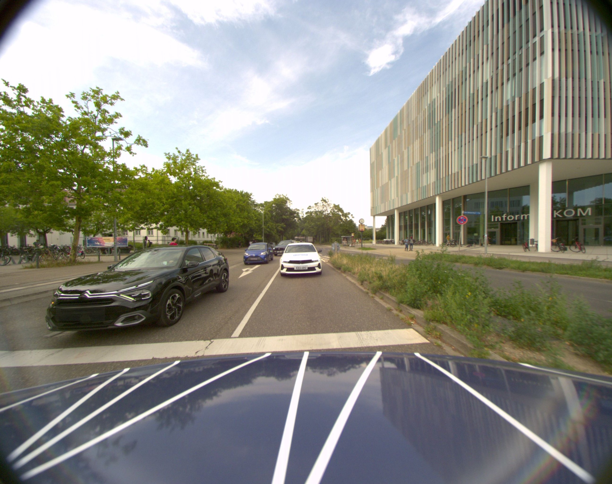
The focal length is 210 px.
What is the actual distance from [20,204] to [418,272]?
17.5 meters

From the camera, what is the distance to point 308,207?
72.7 meters

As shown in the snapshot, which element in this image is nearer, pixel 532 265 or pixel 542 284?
pixel 542 284

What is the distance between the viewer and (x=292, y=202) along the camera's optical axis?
63521mm

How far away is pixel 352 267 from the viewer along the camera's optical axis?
30.6ft

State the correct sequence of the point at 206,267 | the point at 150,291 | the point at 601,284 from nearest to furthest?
the point at 150,291, the point at 206,267, the point at 601,284

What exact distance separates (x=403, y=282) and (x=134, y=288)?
18.5 feet

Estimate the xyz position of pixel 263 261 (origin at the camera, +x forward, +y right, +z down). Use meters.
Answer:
(14.57, -2.97, 1.17)

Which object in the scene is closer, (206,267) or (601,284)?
(206,267)

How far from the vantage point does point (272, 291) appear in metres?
7.22

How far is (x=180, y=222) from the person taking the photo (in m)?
22.6

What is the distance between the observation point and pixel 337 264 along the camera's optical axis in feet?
38.3

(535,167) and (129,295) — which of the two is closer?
(129,295)

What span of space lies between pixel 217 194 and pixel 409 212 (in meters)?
42.9

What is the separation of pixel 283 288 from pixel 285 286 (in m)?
0.40

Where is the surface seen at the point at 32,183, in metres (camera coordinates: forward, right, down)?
(10.17, -13.02, -2.90)

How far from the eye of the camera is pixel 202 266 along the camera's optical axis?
5.85 metres

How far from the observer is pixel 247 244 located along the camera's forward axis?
55.3 m

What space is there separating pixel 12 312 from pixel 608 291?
1715 cm

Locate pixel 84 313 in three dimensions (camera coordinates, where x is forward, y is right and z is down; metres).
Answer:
(3.35, -3.47, 1.07)

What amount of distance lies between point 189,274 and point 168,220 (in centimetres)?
2182

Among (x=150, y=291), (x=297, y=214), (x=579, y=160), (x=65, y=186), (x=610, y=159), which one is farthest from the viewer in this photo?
(x=297, y=214)

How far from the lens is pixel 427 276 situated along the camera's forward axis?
507 cm
